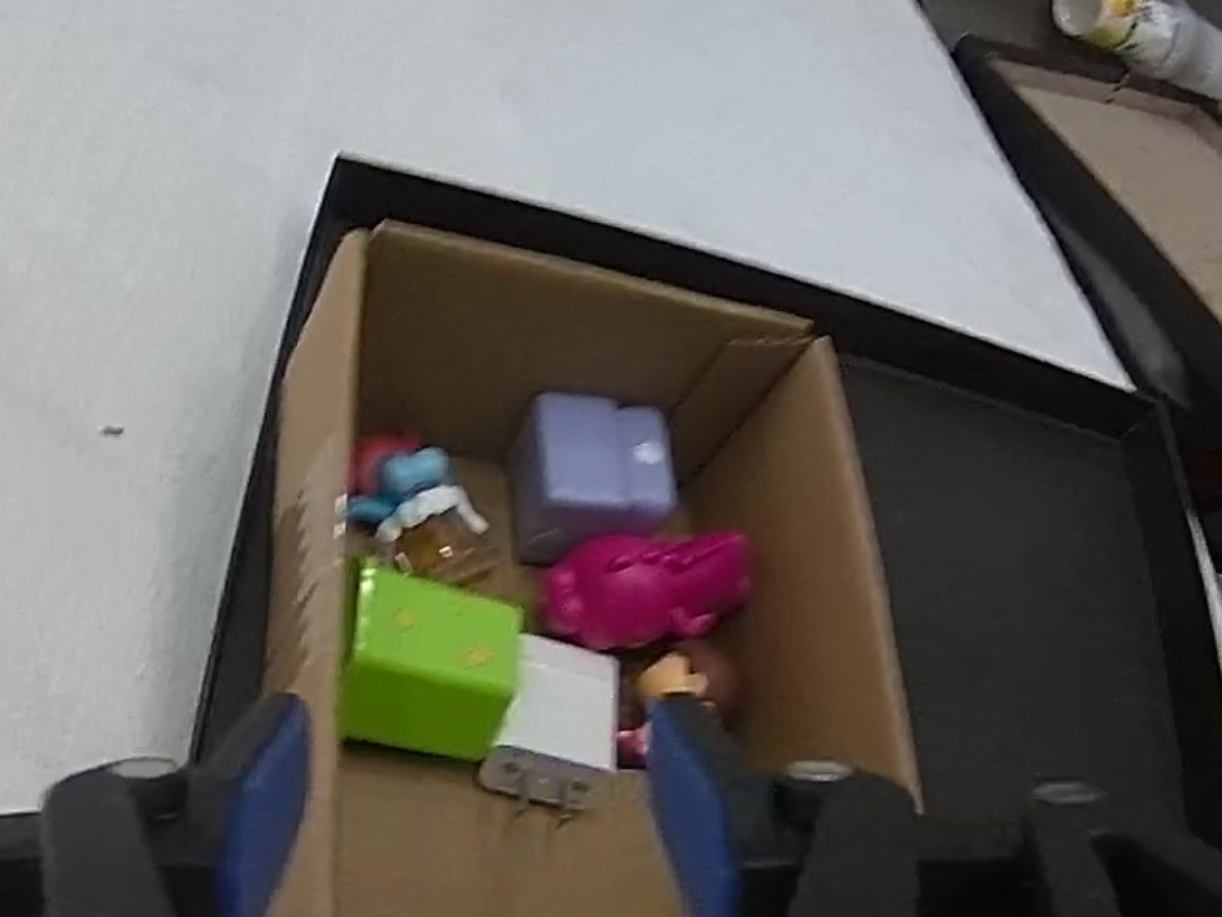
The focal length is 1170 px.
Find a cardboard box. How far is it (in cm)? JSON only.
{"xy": [856, 556], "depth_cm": 32.8}
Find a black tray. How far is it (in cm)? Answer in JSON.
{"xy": [1043, 587], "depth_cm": 47.7}
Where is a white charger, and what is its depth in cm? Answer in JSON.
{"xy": [561, 720], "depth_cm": 33.9}
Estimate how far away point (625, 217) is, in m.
0.54
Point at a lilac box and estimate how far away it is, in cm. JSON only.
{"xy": [592, 455], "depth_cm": 37.6}
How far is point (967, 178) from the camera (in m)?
0.67
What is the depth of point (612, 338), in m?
0.37
